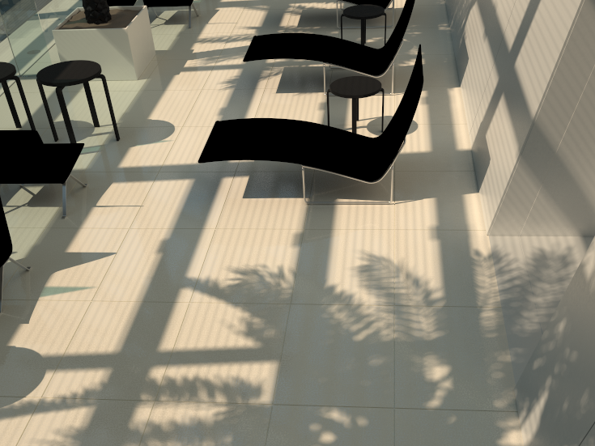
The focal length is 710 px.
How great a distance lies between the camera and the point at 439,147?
787cm

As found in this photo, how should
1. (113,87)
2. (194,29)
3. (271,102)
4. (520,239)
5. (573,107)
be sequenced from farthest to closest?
(194,29), (113,87), (271,102), (520,239), (573,107)

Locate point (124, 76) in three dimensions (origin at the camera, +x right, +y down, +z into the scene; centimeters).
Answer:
(-231, -189, 1011)

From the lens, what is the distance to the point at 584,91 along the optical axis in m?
5.62

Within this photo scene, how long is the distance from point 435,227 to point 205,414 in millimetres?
2921

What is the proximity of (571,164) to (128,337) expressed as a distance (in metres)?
3.79

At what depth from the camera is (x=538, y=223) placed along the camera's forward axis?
6.20 m

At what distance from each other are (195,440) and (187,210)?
305 cm

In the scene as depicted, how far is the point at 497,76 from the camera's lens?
736 centimetres

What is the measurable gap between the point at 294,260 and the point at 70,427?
2.41 meters

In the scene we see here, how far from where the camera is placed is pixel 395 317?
539 cm

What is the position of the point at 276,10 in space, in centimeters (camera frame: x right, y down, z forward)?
(-34, -333, 1247)

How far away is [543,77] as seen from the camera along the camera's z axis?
5778mm

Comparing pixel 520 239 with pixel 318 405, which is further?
pixel 520 239

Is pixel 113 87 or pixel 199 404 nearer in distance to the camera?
pixel 199 404

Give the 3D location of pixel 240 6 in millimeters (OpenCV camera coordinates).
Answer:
(-949, -3499, 12834)

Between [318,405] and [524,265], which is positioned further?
[524,265]

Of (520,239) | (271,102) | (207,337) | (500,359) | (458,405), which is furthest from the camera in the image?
(271,102)

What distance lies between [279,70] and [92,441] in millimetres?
6730

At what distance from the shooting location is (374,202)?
6889 mm

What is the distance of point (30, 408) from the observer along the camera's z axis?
15.6ft

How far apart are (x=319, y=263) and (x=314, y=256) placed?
0.12 m

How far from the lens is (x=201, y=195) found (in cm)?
725
